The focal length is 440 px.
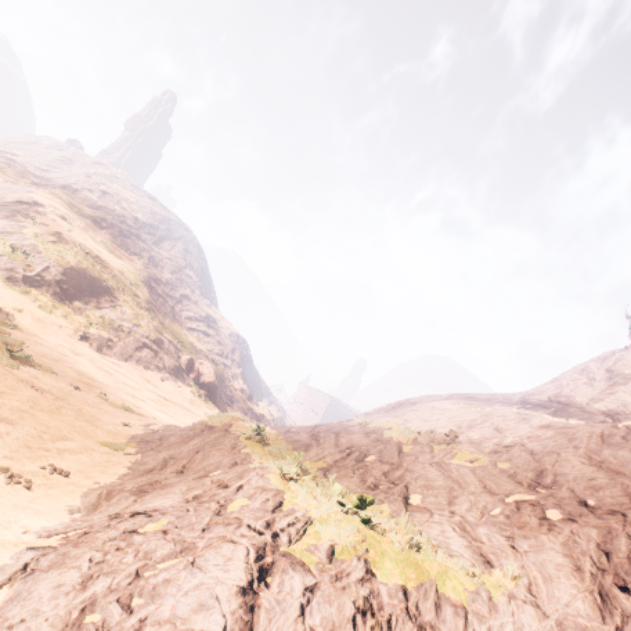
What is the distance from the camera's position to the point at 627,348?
38811 mm

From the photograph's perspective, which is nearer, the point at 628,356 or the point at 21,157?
the point at 628,356

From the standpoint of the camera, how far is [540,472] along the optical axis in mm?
11874

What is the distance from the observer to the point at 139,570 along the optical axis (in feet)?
17.3

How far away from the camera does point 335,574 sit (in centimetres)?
592

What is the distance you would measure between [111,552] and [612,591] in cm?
737

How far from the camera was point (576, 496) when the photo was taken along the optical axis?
1038cm

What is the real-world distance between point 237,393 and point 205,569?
177 feet

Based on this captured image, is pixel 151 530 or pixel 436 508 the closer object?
pixel 151 530

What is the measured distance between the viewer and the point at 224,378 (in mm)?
57876

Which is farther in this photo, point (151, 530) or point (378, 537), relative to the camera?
point (378, 537)

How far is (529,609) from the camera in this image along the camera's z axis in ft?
23.1

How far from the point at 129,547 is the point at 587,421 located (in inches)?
1114

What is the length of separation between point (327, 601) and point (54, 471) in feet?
21.3

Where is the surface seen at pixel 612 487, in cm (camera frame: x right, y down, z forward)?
(622, 359, 1059)

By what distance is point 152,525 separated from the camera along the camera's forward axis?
6.42 meters

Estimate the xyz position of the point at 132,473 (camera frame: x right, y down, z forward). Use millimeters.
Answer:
(-4253, 3592, 10116)

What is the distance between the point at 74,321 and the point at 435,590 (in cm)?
2959

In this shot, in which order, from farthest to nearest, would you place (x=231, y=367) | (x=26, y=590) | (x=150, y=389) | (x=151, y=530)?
(x=231, y=367)
(x=150, y=389)
(x=151, y=530)
(x=26, y=590)

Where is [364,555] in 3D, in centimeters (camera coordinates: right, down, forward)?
(60, 318, 638)

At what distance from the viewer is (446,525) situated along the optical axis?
29.2ft

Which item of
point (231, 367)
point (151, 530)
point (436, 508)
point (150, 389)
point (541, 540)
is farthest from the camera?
point (231, 367)

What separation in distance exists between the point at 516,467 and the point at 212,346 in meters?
53.5
